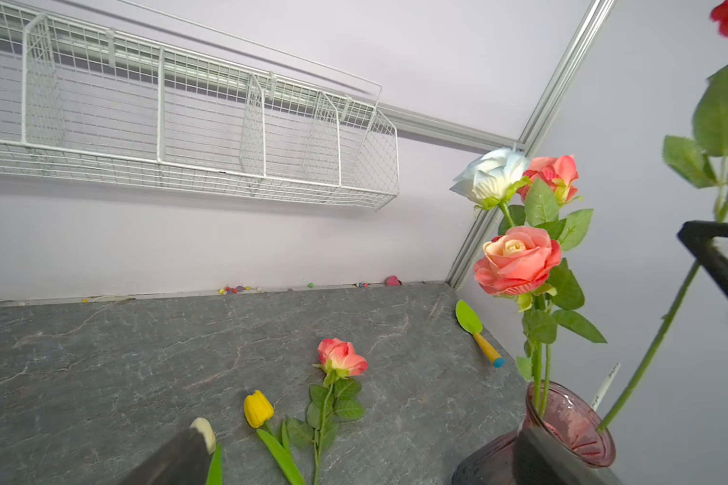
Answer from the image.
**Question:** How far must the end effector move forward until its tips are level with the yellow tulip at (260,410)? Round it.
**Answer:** 10 inches

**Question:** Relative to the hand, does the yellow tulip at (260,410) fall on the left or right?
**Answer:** Left

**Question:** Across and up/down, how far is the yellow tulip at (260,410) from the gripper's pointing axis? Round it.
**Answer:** Left by 5 inches, down by 12 inches

